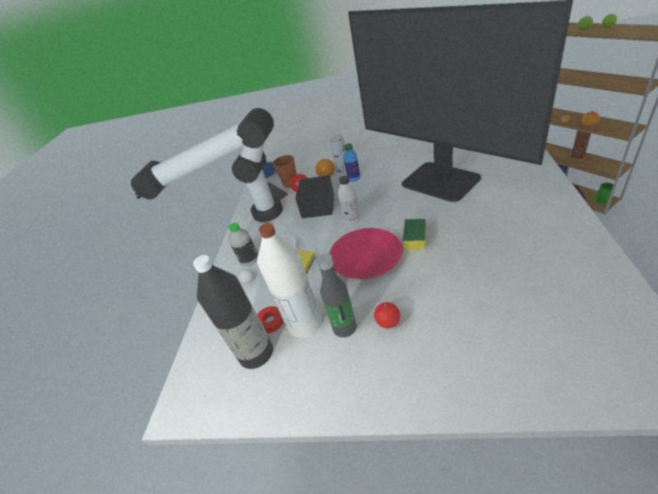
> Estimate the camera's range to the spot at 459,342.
81.4 centimetres
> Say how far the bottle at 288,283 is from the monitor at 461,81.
71.2 centimetres
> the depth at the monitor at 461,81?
100.2 centimetres
